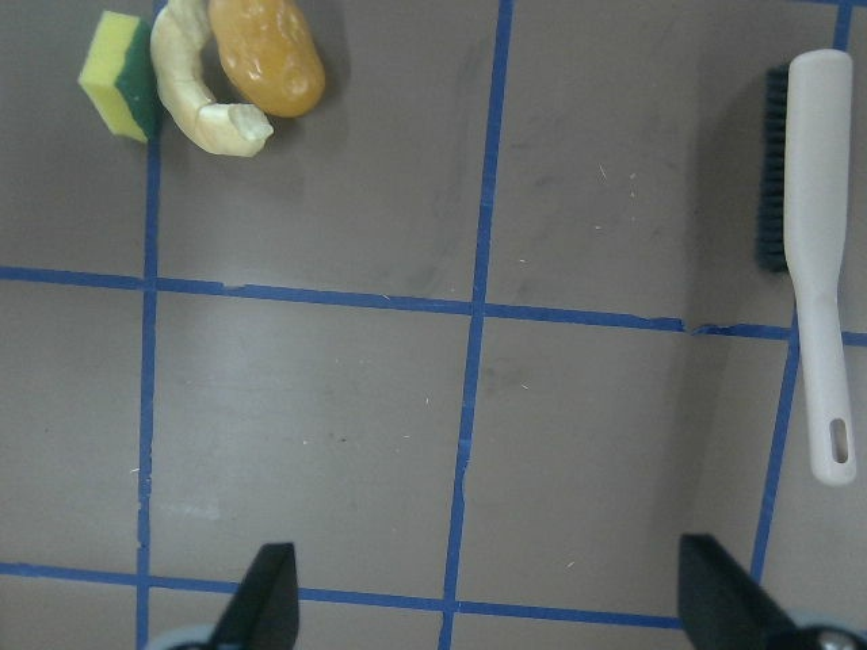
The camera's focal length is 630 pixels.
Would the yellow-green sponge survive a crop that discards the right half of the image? yes
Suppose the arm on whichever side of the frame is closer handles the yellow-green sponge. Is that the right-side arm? no
